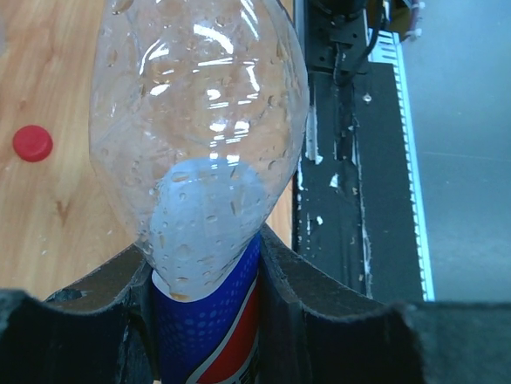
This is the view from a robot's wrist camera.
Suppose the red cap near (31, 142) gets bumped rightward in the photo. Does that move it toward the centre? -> yes
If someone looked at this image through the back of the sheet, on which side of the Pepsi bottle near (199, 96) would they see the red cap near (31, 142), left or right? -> right
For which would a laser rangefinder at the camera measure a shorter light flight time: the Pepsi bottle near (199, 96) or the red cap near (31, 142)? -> the Pepsi bottle
